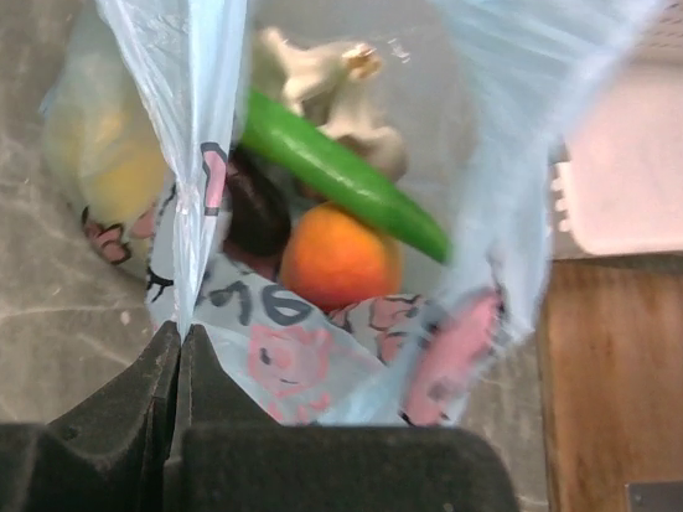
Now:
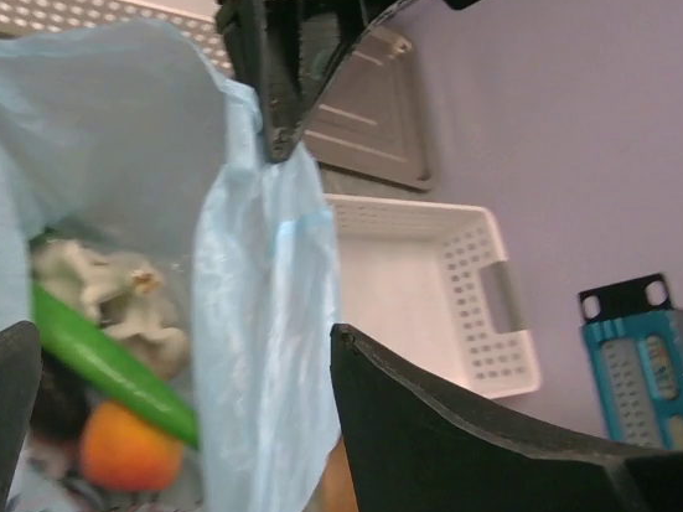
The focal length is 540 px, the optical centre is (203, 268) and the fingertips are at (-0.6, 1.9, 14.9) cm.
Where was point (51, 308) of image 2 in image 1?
[252, 99]
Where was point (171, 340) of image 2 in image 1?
[386, 141]
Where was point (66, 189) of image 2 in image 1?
out of view
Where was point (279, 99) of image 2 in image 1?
out of view
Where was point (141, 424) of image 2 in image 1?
[362, 227]
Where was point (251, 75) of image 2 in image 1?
out of view
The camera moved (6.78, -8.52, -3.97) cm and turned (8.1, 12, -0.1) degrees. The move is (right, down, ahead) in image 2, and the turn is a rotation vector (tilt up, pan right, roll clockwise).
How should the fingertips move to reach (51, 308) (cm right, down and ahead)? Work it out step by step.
In image 1: (252, 99)
Lens distortion: small
Without the rotation = (252, 99) rotated by (-8.1, -12, 0.1) degrees = (139, 180)
Shift in y = 180 - 308 = -128 px
Pixels from centre = 180 - 268 = -88 px
Depth = (focal length * move down - pixels from centre * move ahead) / shift = (540 * (-8.52) - (-88) * (-3.97)) / (-128) = (-4600.8 - 349.36) / (-128) = -4950.16 / (-128) = 38.7 cm
Right of the camera = (x - centre x) * depth / focal length = (51 - 203) * 38.7 / 540 = -10.9 cm
Down from the camera = (y - centre y) * depth / focal length = (308 - 268) * 38.7 / 540 = 2.9 cm
Offset = (right, down, depth) - fingertips = (-10.9, 2.9, 38.7) - (-0.6, 1.9, 14.9) = (-10.3, 1.0, 23.8) cm
Would the fingertips close on that exact spot? no
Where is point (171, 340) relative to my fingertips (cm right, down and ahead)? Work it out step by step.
In image 1: (386, 141)
Lens distortion: small
Without the rotation = (386, 141) rotated by (-8.1, -12, 0.1) degrees = (264, 224)
Shift in y = 224 - 340 = -116 px
Pixels from centre = 224 - 268 = -44 px
Depth = (focal length * move down - pixels from centre * move ahead) / shift = (540 * (-8.52) - (-44) * (-3.97)) / (-116) = (-4600.8 - 174.68) / (-116) = -4775.48 / (-116) = 41.2 cm
Right of the camera = (x - centre x) * depth / focal length = (171 - 203) * 41.2 / 540 = -2.4 cm
Down from the camera = (y - centre y) * depth / focal length = (340 - 268) * 41.2 / 540 = 5.5 cm
Offset = (right, down, depth) - fingertips = (-2.4, 5.5, 41.2) - (-0.6, 1.9, 14.9) = (-1.8, 3.6, 26.3) cm
Would the fingertips close on that exact spot? no
